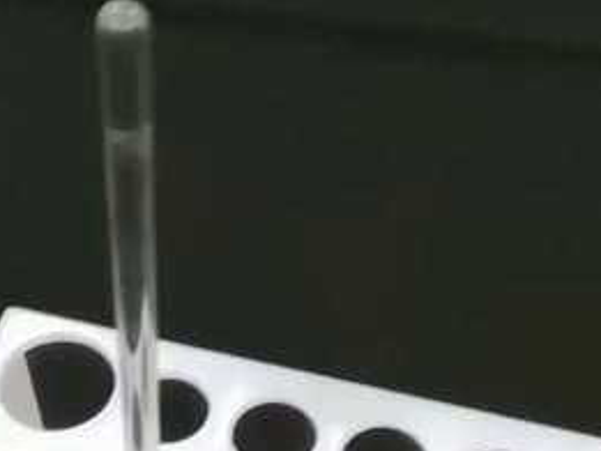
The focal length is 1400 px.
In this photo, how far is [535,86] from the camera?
0.560 meters

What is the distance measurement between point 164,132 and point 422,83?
0.103 metres

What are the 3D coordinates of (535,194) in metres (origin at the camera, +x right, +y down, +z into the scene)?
(0.085, -0.011, 0.523)

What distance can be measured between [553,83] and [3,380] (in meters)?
0.278

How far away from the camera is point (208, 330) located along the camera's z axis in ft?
1.580

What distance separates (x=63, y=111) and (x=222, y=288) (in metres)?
0.111

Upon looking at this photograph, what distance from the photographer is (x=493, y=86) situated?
56.0cm

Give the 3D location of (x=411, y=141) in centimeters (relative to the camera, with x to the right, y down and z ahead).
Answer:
(4.2, -3.2, 54.1)

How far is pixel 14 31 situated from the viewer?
584 millimetres

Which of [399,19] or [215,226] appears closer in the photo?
[215,226]

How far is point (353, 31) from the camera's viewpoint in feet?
1.908

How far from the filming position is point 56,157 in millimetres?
536

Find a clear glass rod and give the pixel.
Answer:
(132, 261)

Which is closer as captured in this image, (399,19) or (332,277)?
(332,277)

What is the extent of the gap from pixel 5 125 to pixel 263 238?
0.117 metres

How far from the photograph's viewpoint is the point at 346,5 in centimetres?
59.2

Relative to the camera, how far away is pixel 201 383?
36.2 cm

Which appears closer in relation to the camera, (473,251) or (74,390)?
(74,390)
